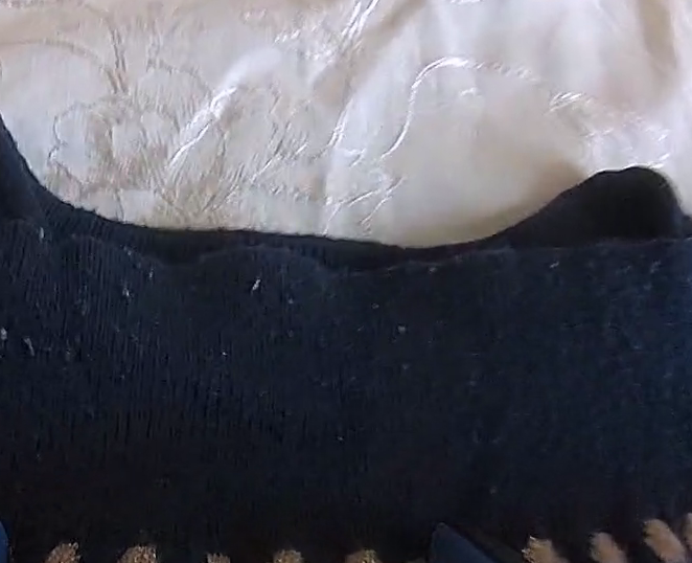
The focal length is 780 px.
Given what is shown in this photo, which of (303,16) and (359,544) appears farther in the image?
(303,16)

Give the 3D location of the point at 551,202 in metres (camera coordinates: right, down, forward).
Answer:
(0.056, -0.022, 0.206)

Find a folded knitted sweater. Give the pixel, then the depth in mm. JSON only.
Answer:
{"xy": [282, 363], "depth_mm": 160}

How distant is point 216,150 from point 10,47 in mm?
66

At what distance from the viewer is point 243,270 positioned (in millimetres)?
168

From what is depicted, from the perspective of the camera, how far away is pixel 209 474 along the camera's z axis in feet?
0.480

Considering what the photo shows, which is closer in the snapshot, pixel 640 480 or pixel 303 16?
pixel 640 480

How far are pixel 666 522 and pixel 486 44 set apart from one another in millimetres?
147

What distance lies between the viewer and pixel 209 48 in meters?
0.206

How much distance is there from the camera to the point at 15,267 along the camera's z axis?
0.150 m

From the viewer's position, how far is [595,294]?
0.182m

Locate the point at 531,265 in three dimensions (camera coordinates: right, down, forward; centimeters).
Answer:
(4.5, -0.4, 18.4)

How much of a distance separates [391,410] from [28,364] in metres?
0.075

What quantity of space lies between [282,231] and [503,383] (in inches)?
2.45

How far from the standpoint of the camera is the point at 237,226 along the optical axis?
18.3cm

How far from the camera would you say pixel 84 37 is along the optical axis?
0.199m

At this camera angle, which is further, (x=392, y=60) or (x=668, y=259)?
(x=392, y=60)

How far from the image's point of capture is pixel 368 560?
0.147 m
